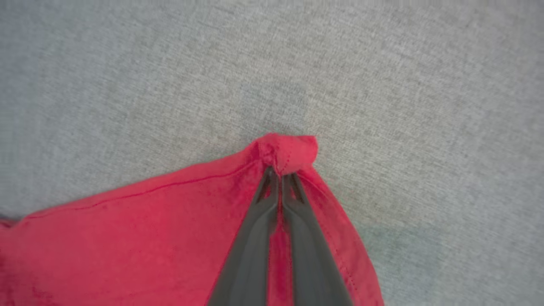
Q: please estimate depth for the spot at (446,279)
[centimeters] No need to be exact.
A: roughly 10 centimeters
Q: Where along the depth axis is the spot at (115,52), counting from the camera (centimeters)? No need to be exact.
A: roughly 10 centimeters
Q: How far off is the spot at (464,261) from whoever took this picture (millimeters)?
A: roughly 103 millimeters
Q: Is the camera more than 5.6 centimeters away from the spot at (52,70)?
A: yes
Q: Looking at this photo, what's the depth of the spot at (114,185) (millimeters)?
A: roughly 107 millimeters
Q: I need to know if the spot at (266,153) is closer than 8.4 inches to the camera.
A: yes
